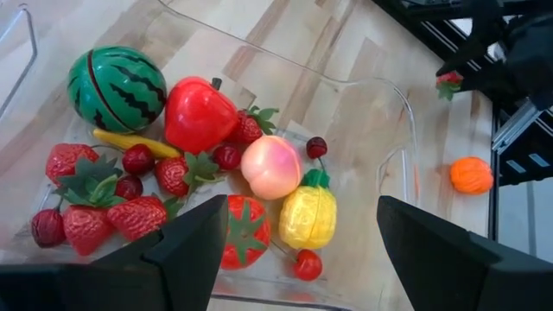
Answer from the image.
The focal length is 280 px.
Prompt: The striped melon would fall on which page of a book spread, right or left, if the image is printed mirrored?
A: left
B: right
Response: B

Prompt: A stop to keep the striped melon from being dragged toward the gripper should go on which side of the striped melon, left or right, in the camera's view?
A: right
B: left
Response: A

Prompt: If the robot collected items in top-down order as shown in the photo, which of the striped melon or the yellow pineapple would be collected later?
A: the yellow pineapple
B: the striped melon
Response: A

